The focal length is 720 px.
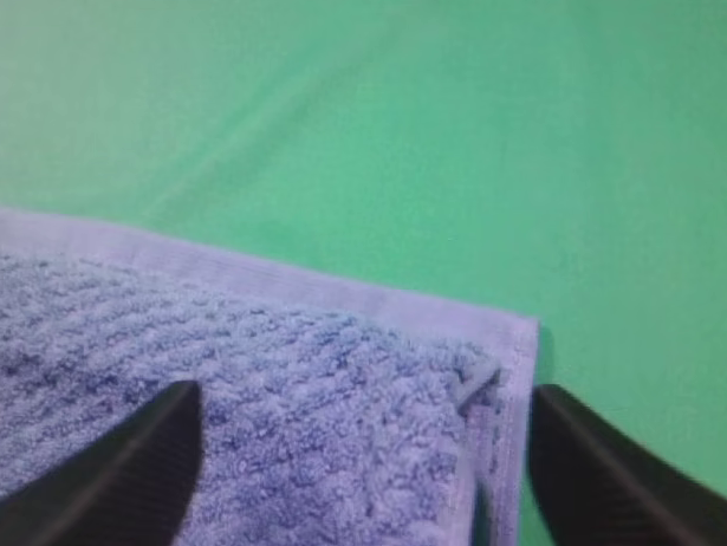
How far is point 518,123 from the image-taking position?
0.329 m

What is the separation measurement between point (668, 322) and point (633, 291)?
0.018 meters

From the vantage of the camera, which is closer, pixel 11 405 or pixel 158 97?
pixel 11 405

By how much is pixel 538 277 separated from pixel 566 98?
0.301 ft

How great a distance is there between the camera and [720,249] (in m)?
0.298

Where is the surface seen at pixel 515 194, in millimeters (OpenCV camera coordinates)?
(66, -34, 314)

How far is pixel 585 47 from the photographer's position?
0.346m

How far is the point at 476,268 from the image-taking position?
0.981ft

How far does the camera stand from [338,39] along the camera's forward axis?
0.344m

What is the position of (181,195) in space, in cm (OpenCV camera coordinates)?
(-8.0, -3.4, 31.5)

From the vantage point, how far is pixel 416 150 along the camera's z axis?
0.321 m

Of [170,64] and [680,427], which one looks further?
[170,64]

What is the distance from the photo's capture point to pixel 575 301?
291mm

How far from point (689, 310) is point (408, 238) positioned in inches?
4.51

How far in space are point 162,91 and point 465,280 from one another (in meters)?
0.167

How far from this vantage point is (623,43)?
347 millimetres

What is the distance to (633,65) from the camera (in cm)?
34.0

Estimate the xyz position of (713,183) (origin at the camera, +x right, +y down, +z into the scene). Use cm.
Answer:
(14.9, -3.8, 31.2)

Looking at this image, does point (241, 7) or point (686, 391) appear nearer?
point (686, 391)

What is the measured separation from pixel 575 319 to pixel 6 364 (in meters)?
0.217
